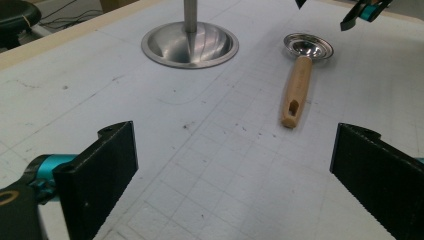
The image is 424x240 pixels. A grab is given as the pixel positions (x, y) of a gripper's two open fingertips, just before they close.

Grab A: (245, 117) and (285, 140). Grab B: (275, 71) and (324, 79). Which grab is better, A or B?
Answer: B

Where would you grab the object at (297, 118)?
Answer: [[277, 85], [314, 96]]

